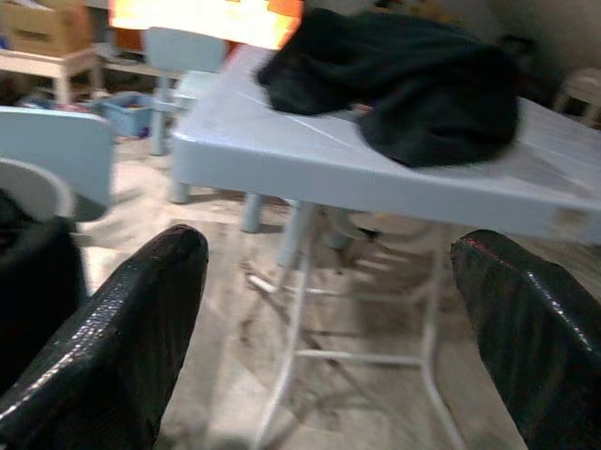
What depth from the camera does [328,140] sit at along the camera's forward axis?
1.173 ft

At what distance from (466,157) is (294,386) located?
765 millimetres

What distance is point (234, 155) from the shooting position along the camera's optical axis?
0.982 ft

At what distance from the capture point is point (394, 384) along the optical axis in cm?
97.5

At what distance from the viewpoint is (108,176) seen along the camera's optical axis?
0.609 meters

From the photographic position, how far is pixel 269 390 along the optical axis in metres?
0.910

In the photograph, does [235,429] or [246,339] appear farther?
[246,339]

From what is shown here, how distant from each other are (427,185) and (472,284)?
240 mm

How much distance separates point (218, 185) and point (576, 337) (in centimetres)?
27.4

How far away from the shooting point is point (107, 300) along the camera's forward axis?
0.208 ft

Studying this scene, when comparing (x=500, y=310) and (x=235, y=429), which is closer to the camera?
(x=500, y=310)

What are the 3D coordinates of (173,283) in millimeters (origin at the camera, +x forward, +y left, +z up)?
(74, 25, -12)

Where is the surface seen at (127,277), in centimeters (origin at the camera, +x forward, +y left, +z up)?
(6.8, 3.1, -1.0)

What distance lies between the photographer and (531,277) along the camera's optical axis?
7.1 cm

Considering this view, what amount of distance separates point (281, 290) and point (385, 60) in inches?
27.70

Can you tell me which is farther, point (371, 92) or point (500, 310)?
point (371, 92)

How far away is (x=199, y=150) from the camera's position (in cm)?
29.7

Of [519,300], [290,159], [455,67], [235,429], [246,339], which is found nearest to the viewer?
[519,300]

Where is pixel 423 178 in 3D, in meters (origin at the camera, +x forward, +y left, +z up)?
(0.315, -0.103, 0.037)

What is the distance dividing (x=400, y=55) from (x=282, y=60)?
144mm

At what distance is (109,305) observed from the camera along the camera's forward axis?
6.2 centimetres

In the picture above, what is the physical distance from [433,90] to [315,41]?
0.526 ft

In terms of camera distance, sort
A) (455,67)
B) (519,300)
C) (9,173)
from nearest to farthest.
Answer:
(519,300), (455,67), (9,173)
